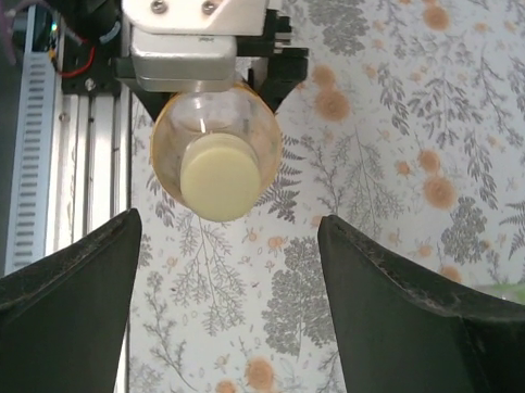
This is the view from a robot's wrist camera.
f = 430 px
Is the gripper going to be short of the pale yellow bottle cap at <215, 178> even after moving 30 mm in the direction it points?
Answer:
no
